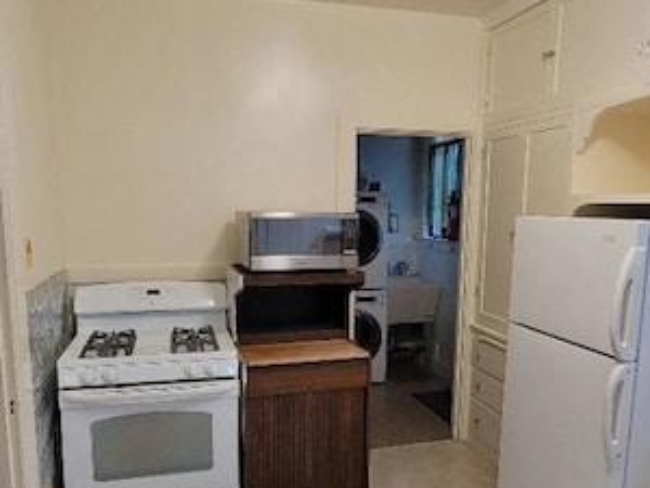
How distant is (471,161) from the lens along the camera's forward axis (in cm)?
356

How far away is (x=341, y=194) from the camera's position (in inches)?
134

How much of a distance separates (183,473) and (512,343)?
62.1 inches

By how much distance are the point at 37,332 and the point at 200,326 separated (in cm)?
86

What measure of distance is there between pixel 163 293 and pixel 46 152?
870 mm

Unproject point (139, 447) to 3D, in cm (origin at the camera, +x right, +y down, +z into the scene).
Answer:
(-81, 89, 245)

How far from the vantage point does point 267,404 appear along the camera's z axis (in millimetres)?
2640

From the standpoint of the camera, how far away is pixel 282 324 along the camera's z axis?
315 centimetres

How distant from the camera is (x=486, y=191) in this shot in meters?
3.47

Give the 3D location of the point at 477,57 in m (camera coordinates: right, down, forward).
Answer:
(0.92, -1.11, 3.54)

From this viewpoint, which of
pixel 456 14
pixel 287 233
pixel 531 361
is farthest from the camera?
pixel 456 14

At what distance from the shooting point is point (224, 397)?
2518 millimetres

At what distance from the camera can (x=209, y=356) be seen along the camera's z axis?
2501 mm

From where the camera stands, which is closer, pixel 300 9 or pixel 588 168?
pixel 588 168

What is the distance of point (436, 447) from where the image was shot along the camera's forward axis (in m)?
3.56

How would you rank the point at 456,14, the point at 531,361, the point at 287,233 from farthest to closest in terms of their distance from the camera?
the point at 456,14 > the point at 287,233 > the point at 531,361

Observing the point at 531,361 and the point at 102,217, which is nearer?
the point at 531,361

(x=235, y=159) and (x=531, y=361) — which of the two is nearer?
(x=531, y=361)

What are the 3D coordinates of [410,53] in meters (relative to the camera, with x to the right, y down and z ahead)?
(0.50, -1.10, 3.43)

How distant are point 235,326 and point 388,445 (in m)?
1.37

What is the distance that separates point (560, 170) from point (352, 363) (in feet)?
4.54

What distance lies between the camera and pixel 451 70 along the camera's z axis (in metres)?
3.50

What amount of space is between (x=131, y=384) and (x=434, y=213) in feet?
11.3
